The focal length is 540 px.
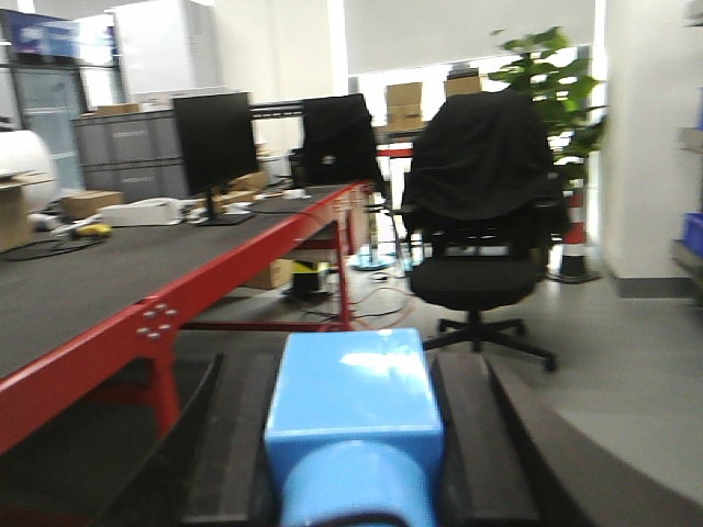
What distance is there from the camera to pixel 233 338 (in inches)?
108.01

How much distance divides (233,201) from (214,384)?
217.8 centimetres

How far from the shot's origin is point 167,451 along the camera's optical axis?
0.279ft

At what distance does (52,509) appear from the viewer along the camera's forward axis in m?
1.644

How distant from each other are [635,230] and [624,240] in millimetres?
71

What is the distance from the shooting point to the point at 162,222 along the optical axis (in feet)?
6.679

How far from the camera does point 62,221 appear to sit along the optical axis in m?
2.201

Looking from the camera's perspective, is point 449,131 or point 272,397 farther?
point 449,131

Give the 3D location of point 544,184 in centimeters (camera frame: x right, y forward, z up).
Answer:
(74.7, 211.1, 23.4)

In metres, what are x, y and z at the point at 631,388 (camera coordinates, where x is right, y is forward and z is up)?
(0.989, 1.941, -0.502)

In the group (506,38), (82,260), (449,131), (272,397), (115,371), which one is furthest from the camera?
(506,38)

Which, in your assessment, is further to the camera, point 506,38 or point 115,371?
point 506,38

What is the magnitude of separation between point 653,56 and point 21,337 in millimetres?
2603

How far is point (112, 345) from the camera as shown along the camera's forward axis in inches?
40.77

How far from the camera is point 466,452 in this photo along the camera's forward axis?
8.5cm

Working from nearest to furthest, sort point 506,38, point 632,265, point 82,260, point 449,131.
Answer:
point 82,260 → point 449,131 → point 632,265 → point 506,38

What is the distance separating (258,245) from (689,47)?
207.5 centimetres

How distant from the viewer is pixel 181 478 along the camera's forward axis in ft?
0.272

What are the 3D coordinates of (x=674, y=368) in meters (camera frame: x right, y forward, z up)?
(1.205, 2.044, -0.456)

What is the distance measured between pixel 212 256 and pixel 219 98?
0.699 metres

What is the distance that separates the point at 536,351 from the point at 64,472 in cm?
172.2

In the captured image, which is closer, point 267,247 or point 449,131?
point 267,247

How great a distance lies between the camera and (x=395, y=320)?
9.082ft
